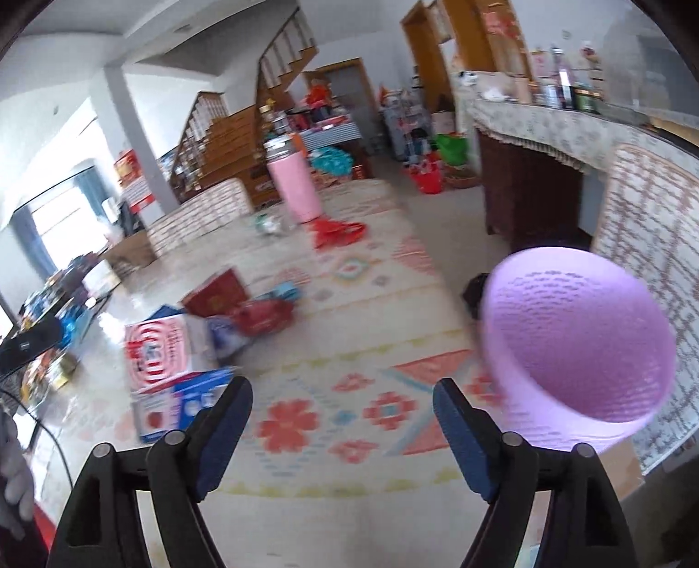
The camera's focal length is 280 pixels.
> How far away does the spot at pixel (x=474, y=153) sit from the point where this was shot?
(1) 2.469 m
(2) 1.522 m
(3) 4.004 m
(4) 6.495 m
1
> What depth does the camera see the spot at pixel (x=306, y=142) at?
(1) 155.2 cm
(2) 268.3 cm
2
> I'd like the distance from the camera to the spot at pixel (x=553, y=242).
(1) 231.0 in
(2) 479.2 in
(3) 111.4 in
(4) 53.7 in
4
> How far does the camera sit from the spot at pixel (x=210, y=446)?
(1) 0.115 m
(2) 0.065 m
2
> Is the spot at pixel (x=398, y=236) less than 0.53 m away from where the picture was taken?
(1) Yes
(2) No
1
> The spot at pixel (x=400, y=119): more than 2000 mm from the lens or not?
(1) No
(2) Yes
2
